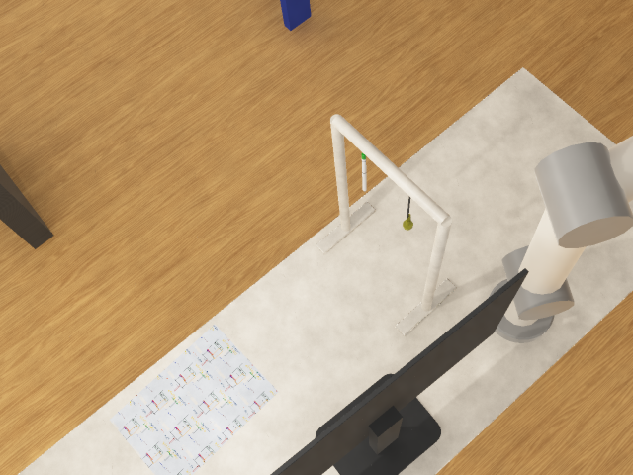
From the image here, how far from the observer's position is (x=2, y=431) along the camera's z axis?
2191 millimetres

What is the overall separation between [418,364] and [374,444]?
1.162 feet

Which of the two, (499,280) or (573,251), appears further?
(499,280)

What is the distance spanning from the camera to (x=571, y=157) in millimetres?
1015

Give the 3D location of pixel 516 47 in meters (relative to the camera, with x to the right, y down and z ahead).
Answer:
(0.707, -0.672, 2.582)

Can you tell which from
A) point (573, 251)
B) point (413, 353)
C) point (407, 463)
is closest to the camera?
point (573, 251)

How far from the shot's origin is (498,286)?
1.570m

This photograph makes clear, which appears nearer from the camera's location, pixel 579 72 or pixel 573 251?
pixel 573 251

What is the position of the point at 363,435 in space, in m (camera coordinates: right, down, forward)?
(0.085, 0.357, 1.318)

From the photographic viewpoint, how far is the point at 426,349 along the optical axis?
1070 mm

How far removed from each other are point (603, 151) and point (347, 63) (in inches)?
66.33

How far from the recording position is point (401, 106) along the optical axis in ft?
8.277

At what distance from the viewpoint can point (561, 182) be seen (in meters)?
1.015

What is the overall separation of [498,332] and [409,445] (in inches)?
11.93

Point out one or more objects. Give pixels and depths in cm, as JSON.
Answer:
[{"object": "monitor", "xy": [398, 394], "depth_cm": 119.4}]

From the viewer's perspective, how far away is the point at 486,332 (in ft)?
4.382

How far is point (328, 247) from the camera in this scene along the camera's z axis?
5.439 ft

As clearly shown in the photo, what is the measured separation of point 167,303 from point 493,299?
1425mm
